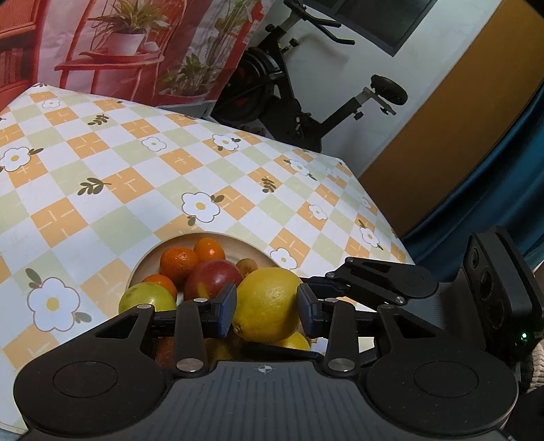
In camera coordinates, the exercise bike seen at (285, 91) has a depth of 1267 mm.
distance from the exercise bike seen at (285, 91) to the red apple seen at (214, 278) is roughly 1306 mm
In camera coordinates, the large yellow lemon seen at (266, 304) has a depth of 149 mm.
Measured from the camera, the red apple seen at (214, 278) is 202 mm away.
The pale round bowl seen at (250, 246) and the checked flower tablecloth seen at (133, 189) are 173 mm apart.
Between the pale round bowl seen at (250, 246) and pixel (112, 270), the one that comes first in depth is pixel (112, 270).
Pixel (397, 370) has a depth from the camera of 53 mm.
